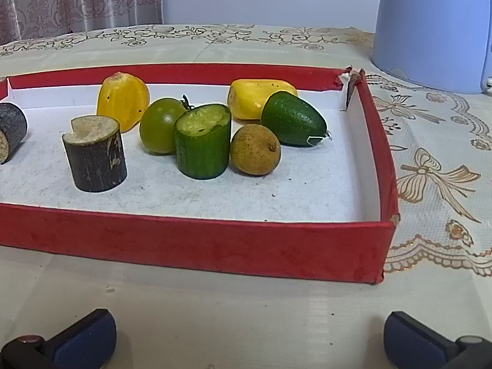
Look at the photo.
In camera-relative terms, what left/right, up/down and forward/back movement carries the green avocado at pixel <294, 118> to the position of the red tray at pixel <165, 238>? In meters, please. -> left: 0.061, down: 0.069 and back: 0.082
Someone wants to drag the green avocado to the cucumber chunk. Do they drag it right or left in the picture? -> left
Is the cucumber chunk less than 0.041 metres in width? Yes or no? -> Yes
Up or down: where is the red tray at pixel <165, 238> in the image relative to the cucumber chunk? -> down
